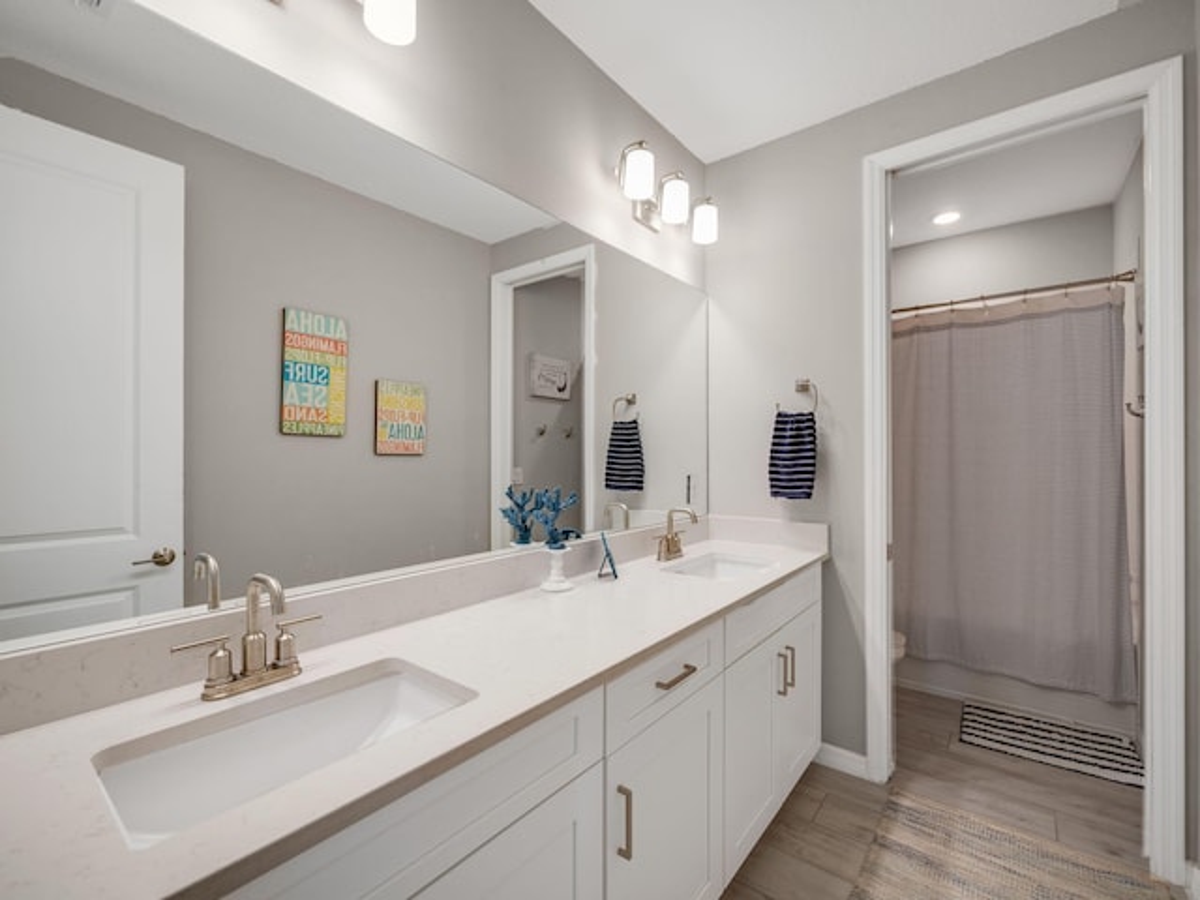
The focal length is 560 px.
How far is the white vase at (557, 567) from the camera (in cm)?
157.0
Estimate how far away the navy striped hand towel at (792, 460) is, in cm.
215.2
